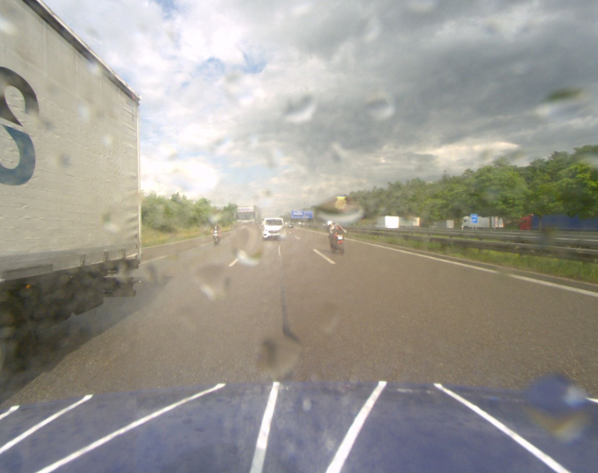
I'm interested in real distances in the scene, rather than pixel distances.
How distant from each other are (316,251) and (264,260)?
13.1 feet

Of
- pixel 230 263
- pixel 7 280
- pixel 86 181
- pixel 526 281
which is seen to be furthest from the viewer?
pixel 230 263

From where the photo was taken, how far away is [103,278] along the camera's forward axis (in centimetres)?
467

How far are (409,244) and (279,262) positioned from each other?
8.29 meters

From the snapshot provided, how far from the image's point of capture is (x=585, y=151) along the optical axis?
84130mm

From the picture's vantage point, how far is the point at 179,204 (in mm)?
57384

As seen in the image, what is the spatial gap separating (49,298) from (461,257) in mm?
13085

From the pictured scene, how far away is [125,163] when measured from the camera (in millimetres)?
4741

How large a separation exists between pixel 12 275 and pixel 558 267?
35.9 ft

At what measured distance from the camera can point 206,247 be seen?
21.9 metres

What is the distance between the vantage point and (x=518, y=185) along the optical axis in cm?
5105

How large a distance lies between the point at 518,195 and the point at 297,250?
47.4m

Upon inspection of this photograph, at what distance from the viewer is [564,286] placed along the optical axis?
800cm

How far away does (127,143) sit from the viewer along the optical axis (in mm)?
4782

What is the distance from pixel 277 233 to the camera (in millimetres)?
26749

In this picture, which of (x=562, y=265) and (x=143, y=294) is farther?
(x=562, y=265)

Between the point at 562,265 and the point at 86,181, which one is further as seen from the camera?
the point at 562,265

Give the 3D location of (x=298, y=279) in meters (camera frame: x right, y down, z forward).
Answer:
(-0.08, 1.22, 9.11)

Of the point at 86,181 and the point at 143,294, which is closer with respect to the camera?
the point at 86,181

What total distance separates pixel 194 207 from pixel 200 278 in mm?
56844

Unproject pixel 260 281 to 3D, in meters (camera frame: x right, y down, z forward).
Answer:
(-1.16, 1.27, 8.94)

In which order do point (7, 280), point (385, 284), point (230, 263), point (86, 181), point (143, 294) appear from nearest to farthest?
point (7, 280)
point (86, 181)
point (143, 294)
point (385, 284)
point (230, 263)

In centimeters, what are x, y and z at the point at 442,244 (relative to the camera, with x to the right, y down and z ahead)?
(621, 32, 1436)
